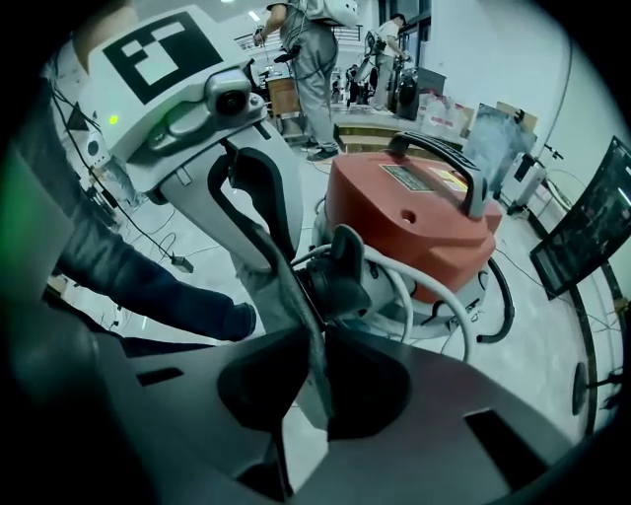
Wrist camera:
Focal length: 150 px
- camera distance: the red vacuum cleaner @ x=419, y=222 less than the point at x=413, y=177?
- yes
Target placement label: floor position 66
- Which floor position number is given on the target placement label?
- The label gives floor position 66.
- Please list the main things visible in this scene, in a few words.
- Gripper, red machine with a black handle, black-and-white marker, people, screen, cables, hoses.
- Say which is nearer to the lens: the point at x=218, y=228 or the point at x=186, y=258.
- the point at x=218, y=228
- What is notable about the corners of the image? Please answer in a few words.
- They are dark and vignetted.
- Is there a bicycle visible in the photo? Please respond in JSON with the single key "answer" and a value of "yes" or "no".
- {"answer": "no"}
